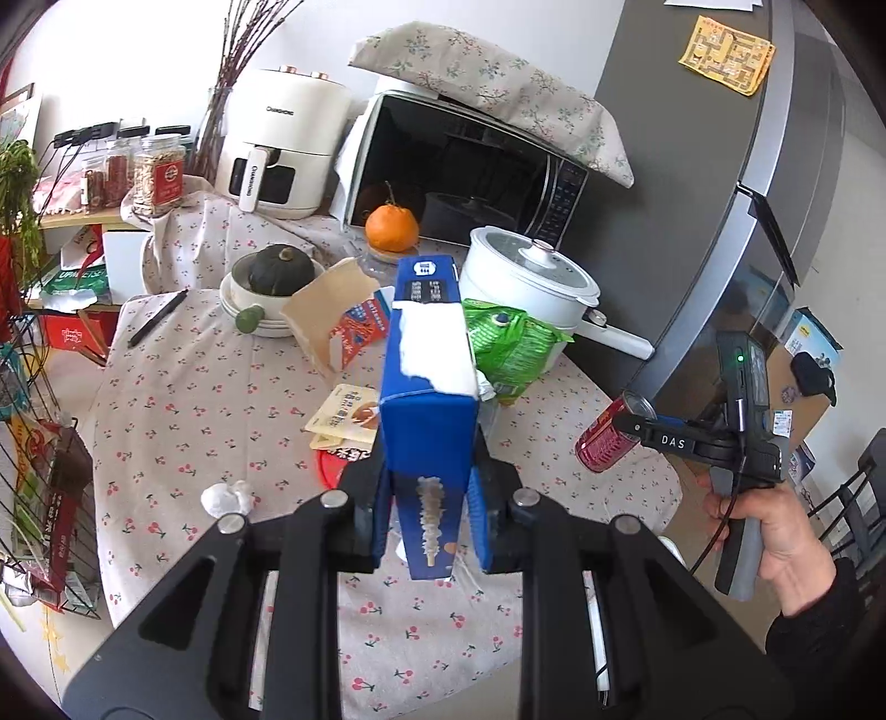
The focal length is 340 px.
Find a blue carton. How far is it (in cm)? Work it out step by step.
Location: (429, 403)
Endpoints: (380, 417), (476, 417)
Apparent size = 476 - 380 = 96 px
Actual size ≈ 2.3 cm
Distance from the camera = focal length × actual size / apparent size = 340 × 2.3 / 96 = 8.1 cm
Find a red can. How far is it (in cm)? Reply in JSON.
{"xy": [601, 446], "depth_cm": 30.6}
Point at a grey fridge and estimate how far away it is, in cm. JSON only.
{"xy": [684, 263], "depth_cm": 54.5}
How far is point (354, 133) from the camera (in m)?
0.517
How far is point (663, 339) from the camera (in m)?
0.599
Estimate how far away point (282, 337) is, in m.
0.455
